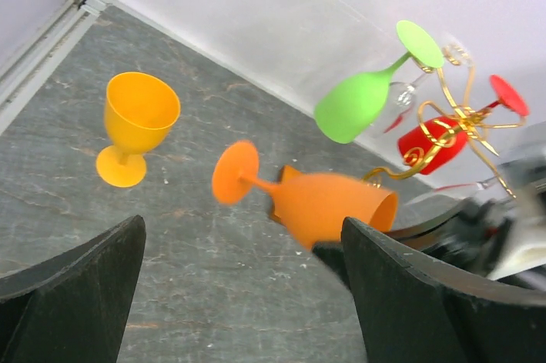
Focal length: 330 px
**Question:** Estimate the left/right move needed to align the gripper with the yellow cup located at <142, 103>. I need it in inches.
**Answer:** 5.4 inches left.

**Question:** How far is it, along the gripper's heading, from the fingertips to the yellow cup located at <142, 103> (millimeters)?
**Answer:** About 283 millimeters along the axis.

